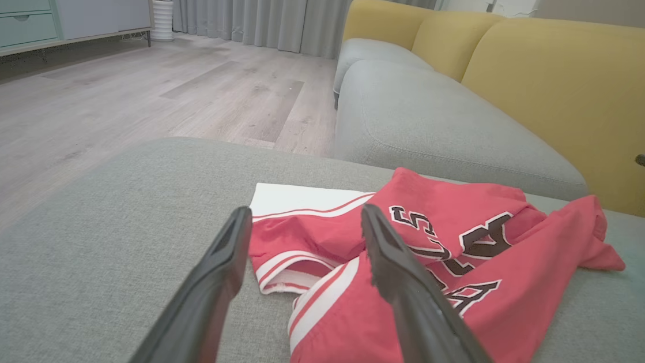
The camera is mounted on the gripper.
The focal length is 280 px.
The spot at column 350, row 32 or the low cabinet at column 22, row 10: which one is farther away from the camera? spot at column 350, row 32
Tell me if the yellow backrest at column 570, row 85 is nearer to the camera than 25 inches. nope
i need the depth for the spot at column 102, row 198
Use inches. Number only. 10.9
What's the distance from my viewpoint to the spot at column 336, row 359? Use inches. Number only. 5.5
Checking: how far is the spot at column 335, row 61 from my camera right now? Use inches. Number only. 133.1
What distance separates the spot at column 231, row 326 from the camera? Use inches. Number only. 7.3
